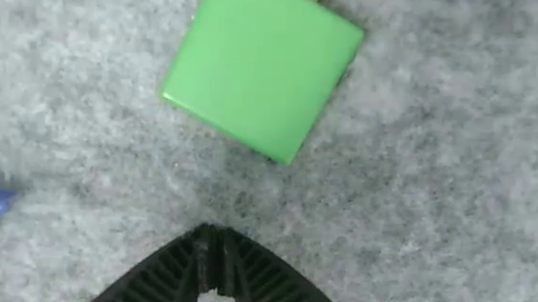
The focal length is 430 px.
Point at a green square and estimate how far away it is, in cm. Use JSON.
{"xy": [264, 58], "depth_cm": 9.6}
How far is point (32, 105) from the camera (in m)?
0.106
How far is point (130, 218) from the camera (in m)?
0.114
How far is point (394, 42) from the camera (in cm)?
10.5
